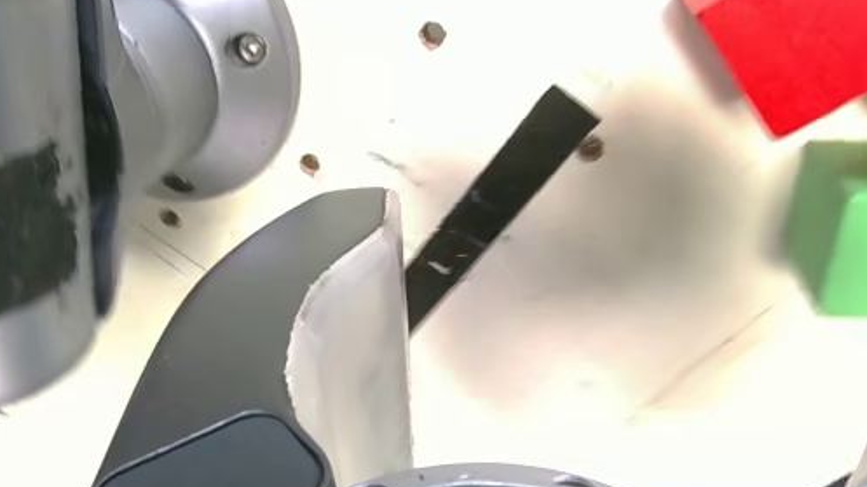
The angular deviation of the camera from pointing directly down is 31°.
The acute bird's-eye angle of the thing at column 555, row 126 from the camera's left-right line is 56°.
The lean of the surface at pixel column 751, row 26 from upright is 87°.
